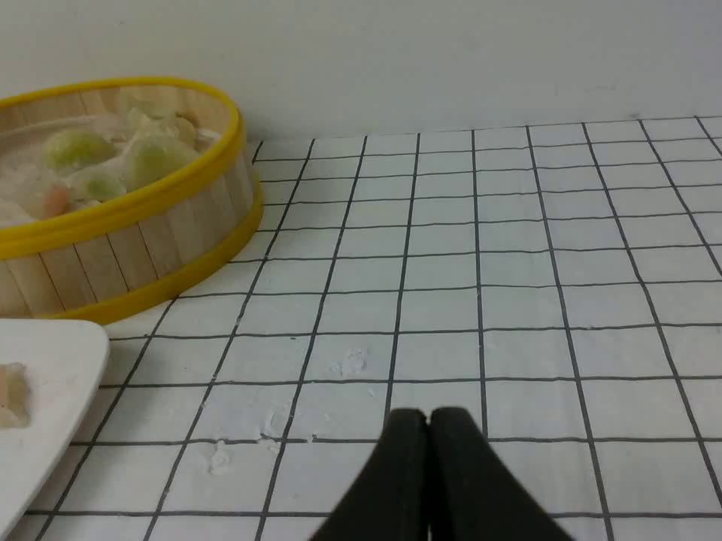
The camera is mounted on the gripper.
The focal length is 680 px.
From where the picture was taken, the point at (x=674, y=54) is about 21.8 inches away.
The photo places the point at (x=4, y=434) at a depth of 13.7 inches.
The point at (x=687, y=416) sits 12.0 inches from the camera.
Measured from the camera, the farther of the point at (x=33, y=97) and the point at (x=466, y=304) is the point at (x=33, y=97).
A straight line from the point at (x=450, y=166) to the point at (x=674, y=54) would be 8.2 inches long.
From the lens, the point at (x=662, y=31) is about 21.4 inches away.
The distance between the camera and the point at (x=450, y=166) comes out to 22.0 inches.
